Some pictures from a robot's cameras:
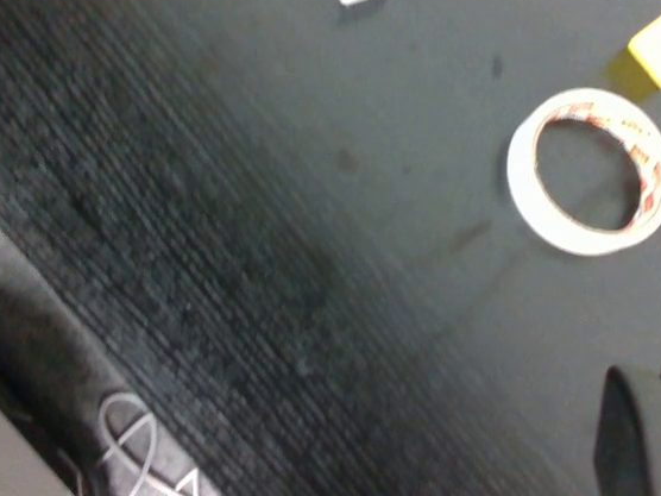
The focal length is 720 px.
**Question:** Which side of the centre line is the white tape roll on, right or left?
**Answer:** Right

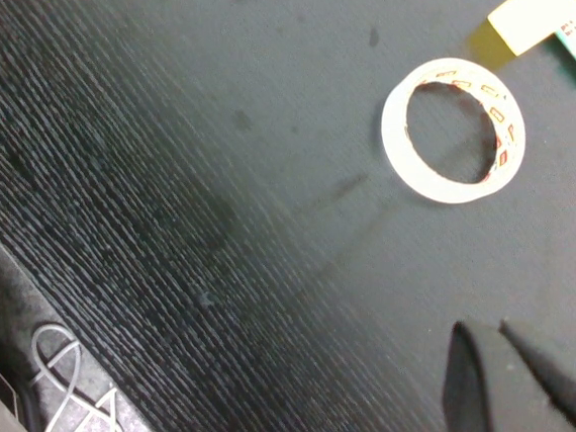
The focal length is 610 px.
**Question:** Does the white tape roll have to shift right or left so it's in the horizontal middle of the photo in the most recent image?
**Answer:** Left

